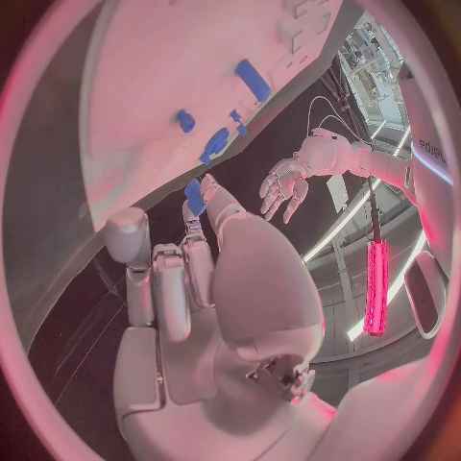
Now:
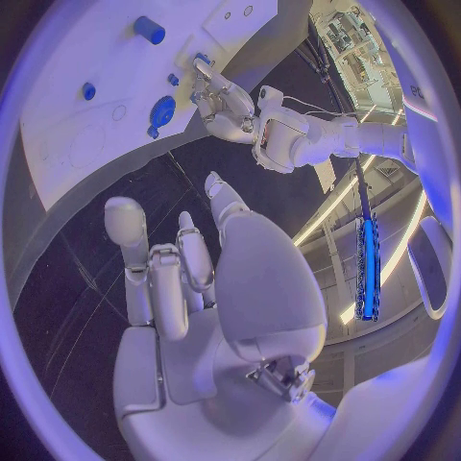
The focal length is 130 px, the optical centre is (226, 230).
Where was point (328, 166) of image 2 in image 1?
[342, 187]
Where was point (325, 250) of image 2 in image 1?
[333, 266]
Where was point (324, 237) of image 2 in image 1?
[333, 253]
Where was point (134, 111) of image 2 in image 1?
[198, 140]
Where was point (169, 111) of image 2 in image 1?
[222, 141]
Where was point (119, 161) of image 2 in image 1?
[170, 183]
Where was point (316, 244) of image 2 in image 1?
[325, 260]
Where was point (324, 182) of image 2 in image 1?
[337, 202]
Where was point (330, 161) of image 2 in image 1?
[344, 182]
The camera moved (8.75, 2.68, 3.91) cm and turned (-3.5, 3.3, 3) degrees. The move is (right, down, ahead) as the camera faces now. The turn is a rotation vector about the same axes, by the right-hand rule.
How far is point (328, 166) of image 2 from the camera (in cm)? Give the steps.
Match in image 1: (342, 187)
Lens distortion: too large to triangulate
Depth by eye: about 96.8 cm
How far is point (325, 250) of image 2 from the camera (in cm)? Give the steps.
Match in image 1: (333, 266)
Lens distortion: too large to triangulate
Depth by eye: about 248.9 cm
